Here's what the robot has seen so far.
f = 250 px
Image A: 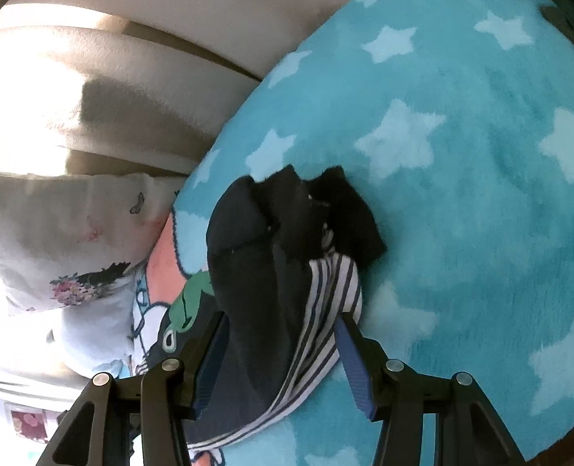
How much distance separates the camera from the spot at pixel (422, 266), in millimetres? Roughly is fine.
around 107 millimeters

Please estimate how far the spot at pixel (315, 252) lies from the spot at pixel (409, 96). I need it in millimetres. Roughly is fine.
around 120 millimeters

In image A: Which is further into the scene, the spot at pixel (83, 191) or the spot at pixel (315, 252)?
the spot at pixel (83, 191)

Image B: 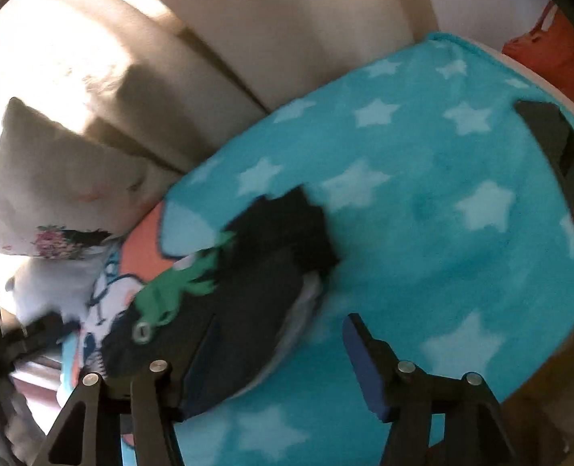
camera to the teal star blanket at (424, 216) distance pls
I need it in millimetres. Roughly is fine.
around 169 millimeters

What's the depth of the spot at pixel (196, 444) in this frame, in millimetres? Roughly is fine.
around 161 millimeters

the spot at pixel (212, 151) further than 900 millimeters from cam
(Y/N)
N

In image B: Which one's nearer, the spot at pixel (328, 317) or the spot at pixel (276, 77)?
the spot at pixel (328, 317)

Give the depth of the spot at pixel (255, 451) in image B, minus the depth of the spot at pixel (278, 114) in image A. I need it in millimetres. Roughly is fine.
-71 millimeters

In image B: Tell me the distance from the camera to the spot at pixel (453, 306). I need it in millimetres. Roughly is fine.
around 130 millimeters

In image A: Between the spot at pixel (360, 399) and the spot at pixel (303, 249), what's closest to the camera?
the spot at pixel (360, 399)

